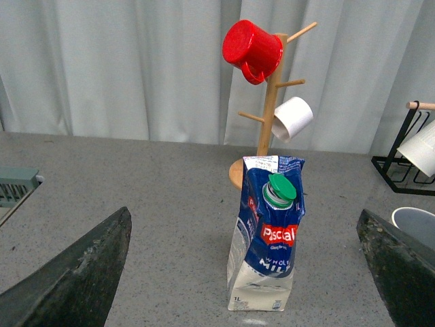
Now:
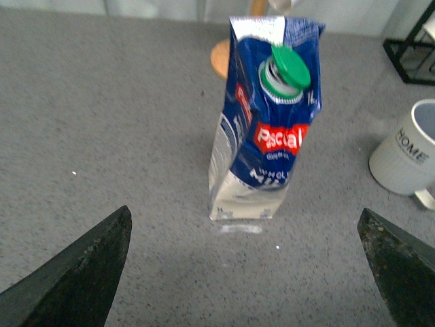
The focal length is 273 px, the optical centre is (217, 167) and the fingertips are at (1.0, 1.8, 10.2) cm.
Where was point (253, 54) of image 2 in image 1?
[258, 178]
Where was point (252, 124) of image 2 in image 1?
[259, 224]
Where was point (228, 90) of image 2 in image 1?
[242, 200]
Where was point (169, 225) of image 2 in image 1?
[192, 314]
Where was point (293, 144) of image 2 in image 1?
[288, 239]
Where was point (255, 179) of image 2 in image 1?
[264, 266]
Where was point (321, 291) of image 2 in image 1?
out of view
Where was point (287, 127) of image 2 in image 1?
[283, 227]
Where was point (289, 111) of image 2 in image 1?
[284, 215]
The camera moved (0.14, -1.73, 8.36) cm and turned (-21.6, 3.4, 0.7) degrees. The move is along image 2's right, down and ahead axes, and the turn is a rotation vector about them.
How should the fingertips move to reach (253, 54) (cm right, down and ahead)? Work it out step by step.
Match in image 1: (258, 178)
Lens distortion: small, but the parallax is too slight for a reliable depth
Depth ~ 17.4 cm
Right of the camera = (x - centre x) * depth / focal length = (253 - 217) * 17.4 / 273 = 2.3 cm
Down from the camera = (y - centre y) * depth / focal length = (54 - 167) * 17.4 / 273 = -7.2 cm
Offset = (right, down, depth) - fingertips = (2.3, -7.2, 17.4) - (1.0, 1.8, 10.2) = (1.3, -9.0, 7.2) cm
If I closed now, would that point be between the fingertips? no
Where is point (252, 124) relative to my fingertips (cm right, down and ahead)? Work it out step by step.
Match in image 1: (259, 224)
Lens distortion: small
Without the rotation = (259, 224) rotated by (21.6, -3.4, -0.7) degrees = (242, 119)
Shift in x = 242 - 252 = -10 px
Pixels from centre = 242 - 217 = 25 px
Depth = (focal length * move right - pixels from centre * move ahead) / shift = (273 * 0.14 - 25 * 8.36) / (-10) = (38.22 - 209) / (-10) = -170.78 / (-10) = 17.1 cm
Right of the camera = (x - centre x) * depth / focal length = (252 - 217) * 17.1 / 273 = 2.2 cm
Down from the camera = (y - centre y) * depth / focal length = (124 - 167) * 17.1 / 273 = -2.7 cm
Offset = (right, down, depth) - fingertips = (2.2, -2.7, 17.1) - (1.0, 1.8, 10.2) = (1.2, -4.5, 6.9) cm
If I closed now, would that point be between the fingertips? no
